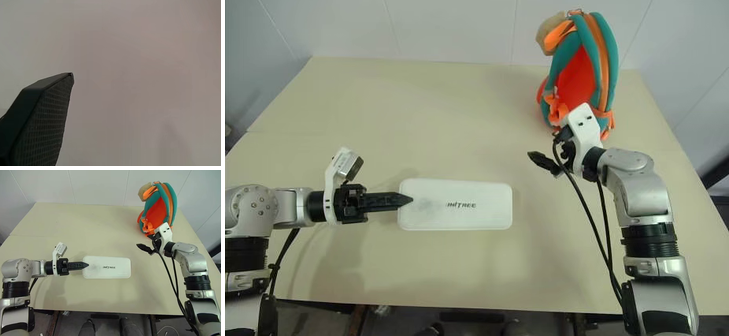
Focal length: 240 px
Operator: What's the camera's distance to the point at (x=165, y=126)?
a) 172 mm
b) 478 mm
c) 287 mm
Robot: a)
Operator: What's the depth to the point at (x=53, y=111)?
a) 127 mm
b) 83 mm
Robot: b)
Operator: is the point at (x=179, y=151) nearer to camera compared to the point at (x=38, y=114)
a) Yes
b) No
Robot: b)
